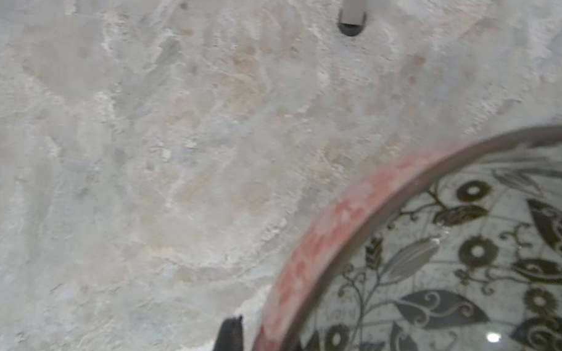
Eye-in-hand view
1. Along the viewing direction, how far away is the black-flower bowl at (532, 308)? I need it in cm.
13.1 cm.
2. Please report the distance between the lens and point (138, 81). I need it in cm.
25.0 cm.
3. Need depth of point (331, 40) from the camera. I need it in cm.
23.9 cm.
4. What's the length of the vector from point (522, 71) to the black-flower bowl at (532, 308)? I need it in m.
0.144 m.
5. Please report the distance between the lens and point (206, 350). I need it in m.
0.235 m.
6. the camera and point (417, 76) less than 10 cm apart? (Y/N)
N.
